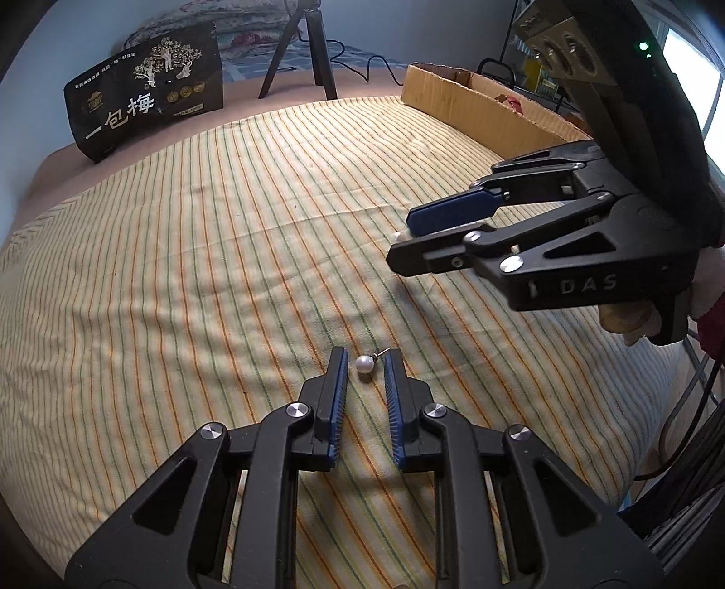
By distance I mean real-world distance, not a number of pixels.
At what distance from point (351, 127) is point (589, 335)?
0.290 meters

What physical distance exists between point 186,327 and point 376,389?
0.099 meters

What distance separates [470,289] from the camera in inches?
6.06

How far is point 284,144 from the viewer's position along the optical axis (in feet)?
0.754

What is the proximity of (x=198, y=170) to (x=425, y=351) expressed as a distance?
0.233 m

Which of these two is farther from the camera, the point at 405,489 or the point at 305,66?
the point at 305,66

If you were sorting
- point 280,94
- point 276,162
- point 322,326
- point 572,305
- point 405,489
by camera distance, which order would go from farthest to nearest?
point 280,94 > point 276,162 > point 322,326 > point 405,489 > point 572,305

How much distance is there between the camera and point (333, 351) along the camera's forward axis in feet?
0.373

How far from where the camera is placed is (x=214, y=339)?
121 millimetres

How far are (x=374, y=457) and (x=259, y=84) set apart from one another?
1.870 feet

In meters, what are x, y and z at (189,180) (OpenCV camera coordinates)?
(-0.147, -0.090, 0.192)

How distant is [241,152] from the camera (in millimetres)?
220

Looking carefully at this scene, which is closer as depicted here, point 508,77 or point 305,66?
point 305,66

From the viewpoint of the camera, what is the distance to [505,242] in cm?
9.4

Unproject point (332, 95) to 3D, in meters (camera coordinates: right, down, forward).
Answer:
(-0.044, -0.271, 0.330)

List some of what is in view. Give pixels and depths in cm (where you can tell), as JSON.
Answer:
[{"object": "tripod", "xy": [321, 56], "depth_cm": 28.8}, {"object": "black printed bag", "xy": [145, 104]}, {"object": "yellow striped bedspread", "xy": [204, 272], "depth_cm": 14.1}, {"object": "cardboard box", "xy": [476, 104], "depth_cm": 24.9}]

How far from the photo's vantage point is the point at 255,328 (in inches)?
5.05

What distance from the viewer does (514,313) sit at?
0.148m
